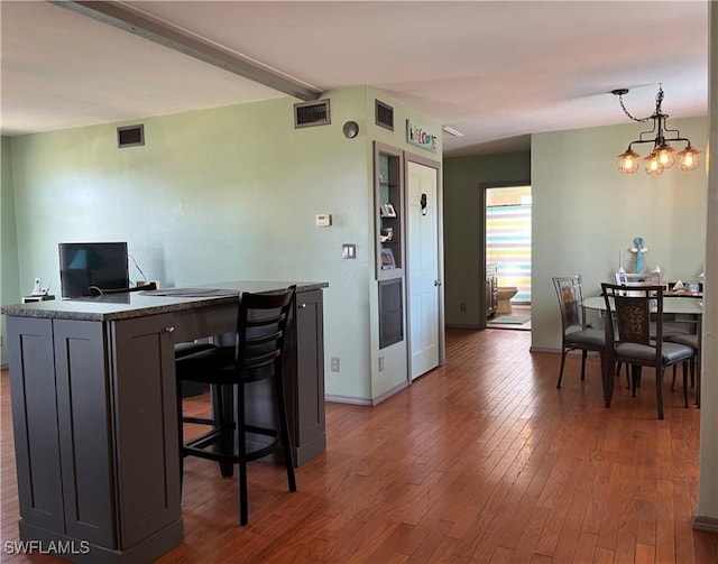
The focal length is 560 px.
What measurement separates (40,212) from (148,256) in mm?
1615

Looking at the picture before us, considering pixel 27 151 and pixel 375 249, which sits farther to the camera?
pixel 27 151

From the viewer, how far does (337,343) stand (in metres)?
4.61

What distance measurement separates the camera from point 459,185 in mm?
8195

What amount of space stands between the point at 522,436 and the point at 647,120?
12.5ft

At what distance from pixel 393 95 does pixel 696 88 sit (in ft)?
7.98

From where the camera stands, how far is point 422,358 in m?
5.47

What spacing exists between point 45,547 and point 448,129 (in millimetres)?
5107

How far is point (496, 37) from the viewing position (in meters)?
3.29

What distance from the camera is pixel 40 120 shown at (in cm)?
532

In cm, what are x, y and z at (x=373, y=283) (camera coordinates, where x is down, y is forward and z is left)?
(1, 448, -11)

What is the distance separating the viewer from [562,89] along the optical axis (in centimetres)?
449

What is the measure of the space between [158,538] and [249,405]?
1.04 m

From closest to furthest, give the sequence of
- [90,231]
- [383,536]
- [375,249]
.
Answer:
[383,536] → [375,249] → [90,231]

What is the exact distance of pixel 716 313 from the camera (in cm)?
238

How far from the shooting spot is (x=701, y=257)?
5656 millimetres

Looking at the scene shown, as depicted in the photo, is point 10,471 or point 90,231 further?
point 90,231

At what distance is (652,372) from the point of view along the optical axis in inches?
212

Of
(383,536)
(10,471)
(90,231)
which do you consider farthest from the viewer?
(90,231)

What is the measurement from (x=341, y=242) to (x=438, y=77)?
4.72 ft

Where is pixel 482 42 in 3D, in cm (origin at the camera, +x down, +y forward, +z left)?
(-144, 336, -74)

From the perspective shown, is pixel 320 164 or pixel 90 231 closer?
pixel 320 164

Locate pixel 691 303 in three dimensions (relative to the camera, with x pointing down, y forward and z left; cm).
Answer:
(17, 456, -271)
